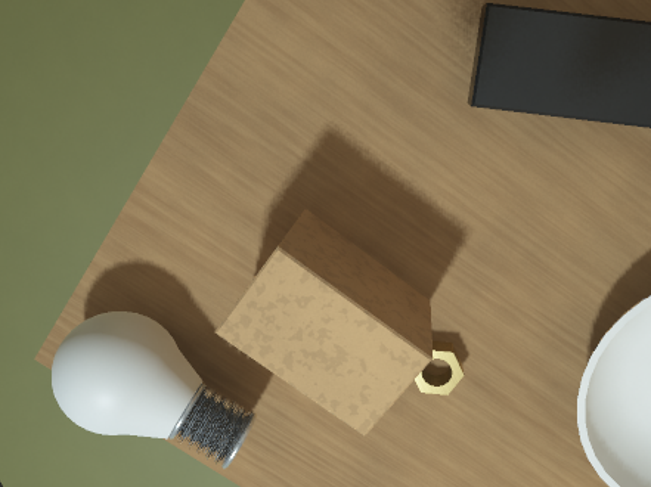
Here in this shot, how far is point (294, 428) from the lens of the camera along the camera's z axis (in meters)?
0.299

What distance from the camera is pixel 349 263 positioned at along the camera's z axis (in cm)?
24.9

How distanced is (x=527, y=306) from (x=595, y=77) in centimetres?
9.3

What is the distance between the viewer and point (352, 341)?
0.732ft

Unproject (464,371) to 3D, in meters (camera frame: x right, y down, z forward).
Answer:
(0.059, 0.054, 0.282)

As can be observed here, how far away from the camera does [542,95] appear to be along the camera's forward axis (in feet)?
0.750

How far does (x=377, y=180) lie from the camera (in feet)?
0.870

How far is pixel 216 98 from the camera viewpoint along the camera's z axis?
26.5 centimetres

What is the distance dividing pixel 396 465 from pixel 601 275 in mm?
122

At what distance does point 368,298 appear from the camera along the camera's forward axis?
0.230 metres

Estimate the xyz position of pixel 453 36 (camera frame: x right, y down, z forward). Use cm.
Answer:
(4.7, -7.5, 24.8)

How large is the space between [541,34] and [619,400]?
15.0 centimetres

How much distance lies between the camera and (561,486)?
0.290 metres
